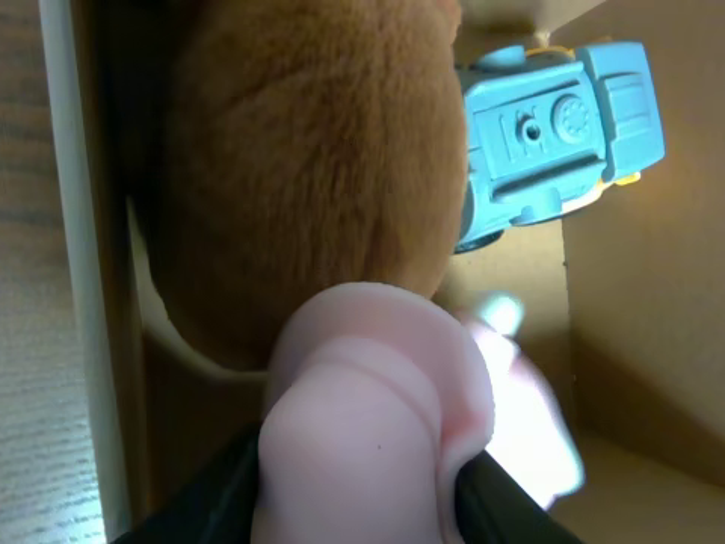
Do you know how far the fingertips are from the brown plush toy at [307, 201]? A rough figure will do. My estimate: 5 centimeters.
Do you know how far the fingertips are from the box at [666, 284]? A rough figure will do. My estimate: 14 centimeters.
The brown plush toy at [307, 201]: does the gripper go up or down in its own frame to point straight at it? Go up.
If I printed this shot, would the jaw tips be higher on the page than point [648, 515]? Yes.
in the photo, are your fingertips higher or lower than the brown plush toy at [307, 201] In the photo, the fingertips appear lower than the brown plush toy at [307, 201].
